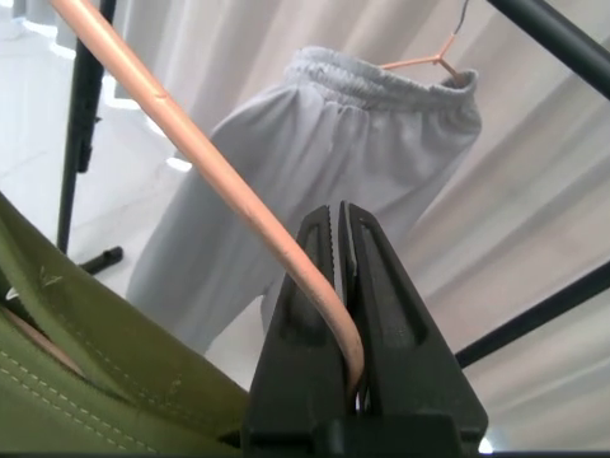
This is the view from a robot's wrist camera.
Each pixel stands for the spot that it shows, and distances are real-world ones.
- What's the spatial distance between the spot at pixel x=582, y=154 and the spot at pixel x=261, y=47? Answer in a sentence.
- The vector from the spot at pixel x=582, y=154 to the spot at pixel x=261, y=47 has a length of 0.953 m.
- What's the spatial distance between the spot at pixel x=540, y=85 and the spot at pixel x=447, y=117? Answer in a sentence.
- The vector from the spot at pixel x=540, y=85 to the spot at pixel x=447, y=117 has a length of 0.627 m.
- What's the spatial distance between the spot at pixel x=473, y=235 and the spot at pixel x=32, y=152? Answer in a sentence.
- The vector from the spot at pixel x=473, y=235 to the spot at pixel x=32, y=152 has a length of 1.416 m.
